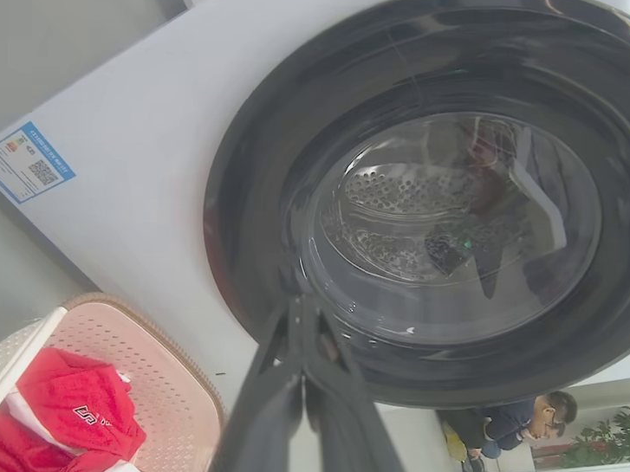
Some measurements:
In this picture, how far from the camera is the spot at pixel column 119, row 22? Use cm. Answer in JSON.
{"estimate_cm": 86.1}
depth from camera for the basket seen at column 162, row 379
Use cm. Answer in JSON.
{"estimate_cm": 54.3}
Looking at this photo, is the spot at pixel column 477, row 331 or the spot at pixel column 612, row 180 farther from where the picture was taken? Answer in JSON.
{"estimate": "spot at pixel column 477, row 331"}
Depth reading at the spot at pixel column 289, row 132? Use cm. Answer in JSON.
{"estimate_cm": 36.6}
Am I right that the spot at pixel column 425, row 73 is closer to the camera than the spot at pixel column 244, row 337, or not? Answer in JSON.
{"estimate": true}
Checking: how far is the spot at pixel column 323, row 66 from my camera right now? Use cm. Answer in JSON.
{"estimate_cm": 32.9}
In the actual world, the spot at pixel column 323, row 66 is how far from the spot at pixel column 119, row 22? Use cm. Answer in JSON.
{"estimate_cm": 72.4}
Report the point-to-point distance between the spot at pixel column 244, row 337 and the basket seen at column 162, row 379. Use cm. Answer in JSON.
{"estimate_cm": 12.3}
